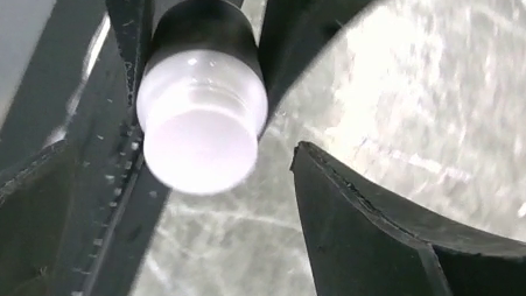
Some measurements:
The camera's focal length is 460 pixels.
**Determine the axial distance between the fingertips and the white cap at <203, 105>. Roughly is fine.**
The gripper's remaining advance to be level with the white cap at <203, 105> is 1 centimeter.

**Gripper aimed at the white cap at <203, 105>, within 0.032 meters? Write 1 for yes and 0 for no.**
1

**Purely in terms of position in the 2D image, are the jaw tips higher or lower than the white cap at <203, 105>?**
In the 2D image, the jaw tips appear lower than the white cap at <203, 105>.

